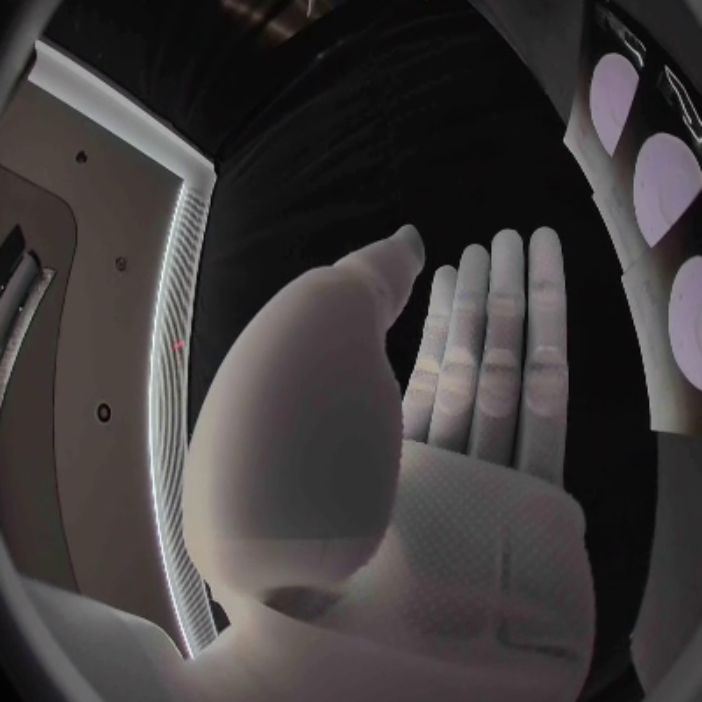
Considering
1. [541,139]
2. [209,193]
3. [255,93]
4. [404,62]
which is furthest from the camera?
[209,193]

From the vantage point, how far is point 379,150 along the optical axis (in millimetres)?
674

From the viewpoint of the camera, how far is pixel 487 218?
49.2 cm

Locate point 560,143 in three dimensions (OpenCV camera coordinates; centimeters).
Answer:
(56.8, -45.3, 38.1)

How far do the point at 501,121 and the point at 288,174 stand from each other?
2.759 ft

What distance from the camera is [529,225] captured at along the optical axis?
17.22 inches

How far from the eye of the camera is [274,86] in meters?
0.939

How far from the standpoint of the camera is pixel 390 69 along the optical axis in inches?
26.83

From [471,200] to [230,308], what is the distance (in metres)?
0.996

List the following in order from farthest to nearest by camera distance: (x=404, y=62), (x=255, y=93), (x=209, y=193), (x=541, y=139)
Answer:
(x=209, y=193), (x=255, y=93), (x=404, y=62), (x=541, y=139)

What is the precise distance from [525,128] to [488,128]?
0.113 m

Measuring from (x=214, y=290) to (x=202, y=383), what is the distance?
0.372 metres

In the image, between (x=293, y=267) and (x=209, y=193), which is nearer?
(x=293, y=267)

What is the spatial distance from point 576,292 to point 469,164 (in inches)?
15.56

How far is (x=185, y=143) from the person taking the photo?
3.306 feet

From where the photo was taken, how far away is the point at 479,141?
1.657 feet

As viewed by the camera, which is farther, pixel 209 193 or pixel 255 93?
pixel 209 193

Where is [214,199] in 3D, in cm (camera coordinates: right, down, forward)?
(-87.6, -73.9, 124.6)

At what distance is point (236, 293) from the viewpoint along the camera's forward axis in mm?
988

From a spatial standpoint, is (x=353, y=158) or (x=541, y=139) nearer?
(x=541, y=139)

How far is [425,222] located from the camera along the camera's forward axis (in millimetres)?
577

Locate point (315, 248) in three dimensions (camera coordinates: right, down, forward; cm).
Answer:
(-12.6, -27.7, 77.2)

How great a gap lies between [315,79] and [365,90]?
378mm
